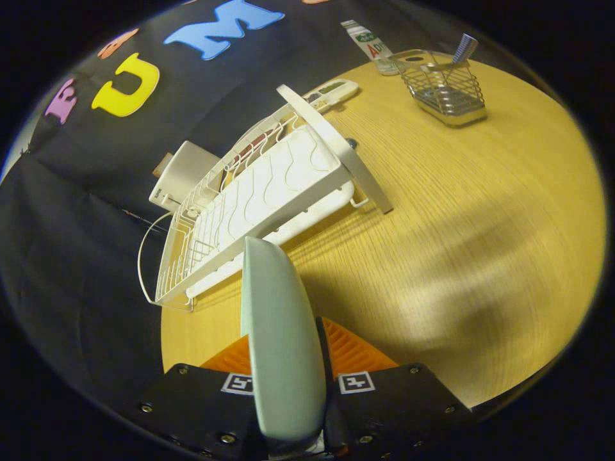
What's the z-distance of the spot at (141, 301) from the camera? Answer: approx. 63.2 cm
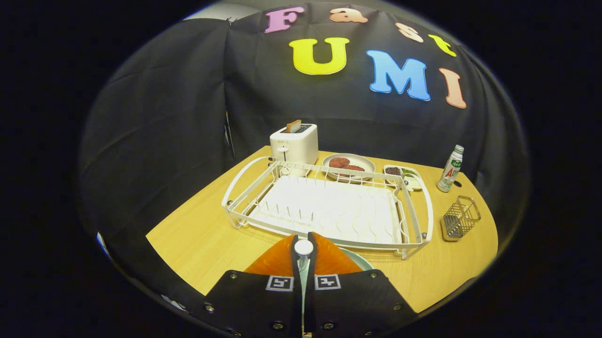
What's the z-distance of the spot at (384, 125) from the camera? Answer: approx. 67.1 cm
